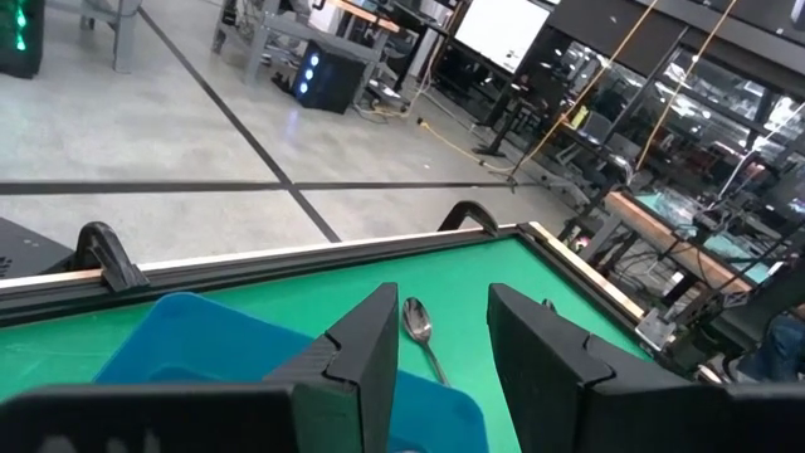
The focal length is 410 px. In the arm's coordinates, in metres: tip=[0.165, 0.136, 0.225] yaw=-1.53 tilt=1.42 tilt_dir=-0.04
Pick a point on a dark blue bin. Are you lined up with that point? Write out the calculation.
Dark blue bin: at (196, 341)
Going straight down, the gripper lands: below the image
Gap right in the image ≈ -0.079 m
Gap up in the image ≈ 0.129 m
Image right, in the arm's axes = (cos(yaw), sin(yaw)) = (cos(-1.53), sin(-1.53)) = (0.041, -0.999)
Image up, in the arm's axes = (-sin(yaw), cos(yaw)) = (0.999, 0.041)
Move = gap right * image right + gap up * image up = -0.079 * (0.041, -0.999) + 0.129 * (0.999, 0.041) = (0.126, 0.084) m
Goal = tip + move = (0.165, 0.136) + (0.126, 0.084) = (0.291, 0.220) m
Length of the move = sqrt(0.126^2 + 0.084^2) = 0.151 m
Lined up (within 0.02 m)? 0.151 >= 0.02, so no
